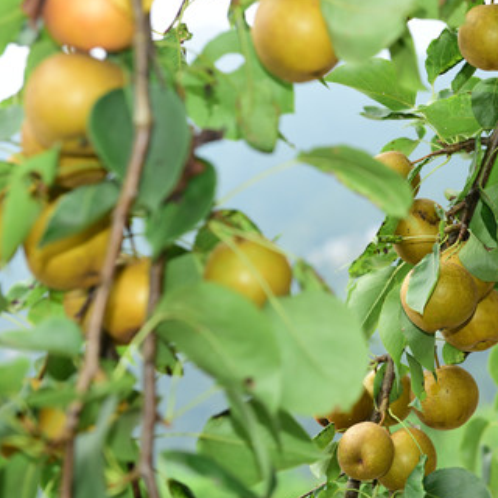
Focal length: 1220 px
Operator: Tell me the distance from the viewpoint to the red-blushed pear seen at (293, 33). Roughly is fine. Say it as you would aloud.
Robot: eight hundred sixty-seven millimetres
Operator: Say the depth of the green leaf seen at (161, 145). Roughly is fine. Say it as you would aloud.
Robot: seven hundred eighty-five millimetres
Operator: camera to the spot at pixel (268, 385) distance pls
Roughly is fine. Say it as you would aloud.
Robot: seven hundred seventy-four millimetres
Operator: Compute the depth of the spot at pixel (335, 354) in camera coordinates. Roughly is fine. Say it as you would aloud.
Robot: eight hundred fourteen millimetres
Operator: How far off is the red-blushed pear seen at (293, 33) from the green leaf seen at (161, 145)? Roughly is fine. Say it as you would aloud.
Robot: one hundred forty-two millimetres
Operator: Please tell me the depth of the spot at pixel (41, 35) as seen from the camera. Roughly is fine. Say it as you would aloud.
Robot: eight hundred eighty-five millimetres
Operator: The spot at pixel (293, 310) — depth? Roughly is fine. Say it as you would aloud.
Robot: eight hundred twenty-three millimetres
